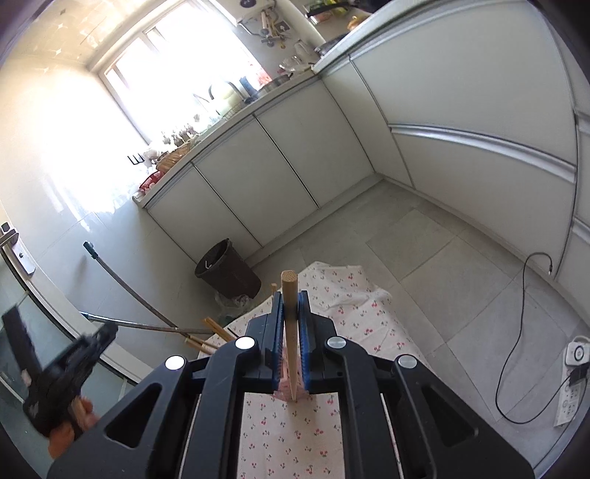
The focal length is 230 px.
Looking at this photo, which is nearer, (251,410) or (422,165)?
(251,410)

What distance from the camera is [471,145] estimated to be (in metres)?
0.409

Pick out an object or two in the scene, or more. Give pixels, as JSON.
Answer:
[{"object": "wooden chopstick", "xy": [290, 313]}, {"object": "holder", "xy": [284, 386]}]

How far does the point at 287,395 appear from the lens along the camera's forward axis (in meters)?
0.354

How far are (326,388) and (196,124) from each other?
186.2cm

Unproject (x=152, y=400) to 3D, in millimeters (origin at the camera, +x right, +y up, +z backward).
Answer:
(-40, -46, -45)

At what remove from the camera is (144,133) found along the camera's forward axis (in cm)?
145.1

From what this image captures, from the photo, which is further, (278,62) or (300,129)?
(278,62)

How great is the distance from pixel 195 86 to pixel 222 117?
0.418 m

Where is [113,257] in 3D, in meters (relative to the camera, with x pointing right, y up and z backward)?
(-0.764, -0.058, -0.754)

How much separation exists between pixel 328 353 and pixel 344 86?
107.8 cm

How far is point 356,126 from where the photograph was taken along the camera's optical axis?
1.054 meters

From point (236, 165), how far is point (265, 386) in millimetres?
1185

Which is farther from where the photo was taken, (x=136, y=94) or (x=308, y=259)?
(x=136, y=94)

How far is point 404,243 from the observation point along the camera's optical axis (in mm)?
860

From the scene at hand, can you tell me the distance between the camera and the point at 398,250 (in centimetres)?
85.7

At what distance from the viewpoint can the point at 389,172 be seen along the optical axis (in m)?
1.067

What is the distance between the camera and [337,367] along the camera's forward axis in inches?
2.62
